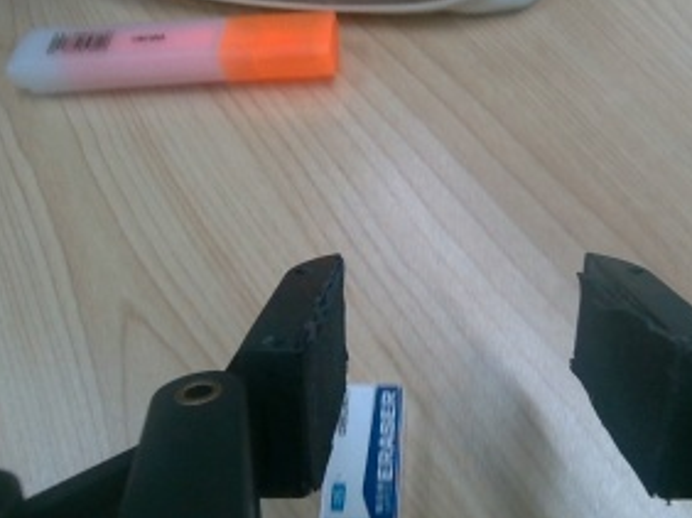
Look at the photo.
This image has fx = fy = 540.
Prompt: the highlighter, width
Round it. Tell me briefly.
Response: The real-world width of the highlighter is close to 0.02 m.

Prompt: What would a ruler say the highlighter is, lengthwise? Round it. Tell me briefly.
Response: Along its longest axis, the highlighter measures 0.12 m.

